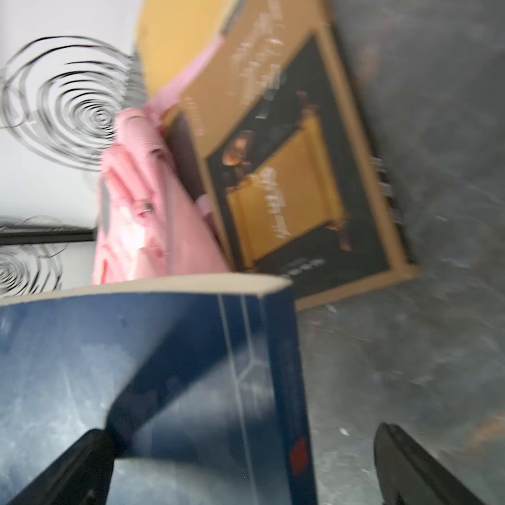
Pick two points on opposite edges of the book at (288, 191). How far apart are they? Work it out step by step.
Physical span ≈ 21.2 cm
Edge pixels: (231, 30), (327, 302)
Span in pixels = √((327 − 231)² + (302 − 30)²) = 288 px
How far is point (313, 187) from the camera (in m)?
0.189
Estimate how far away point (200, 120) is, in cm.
27.8
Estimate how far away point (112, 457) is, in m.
0.093
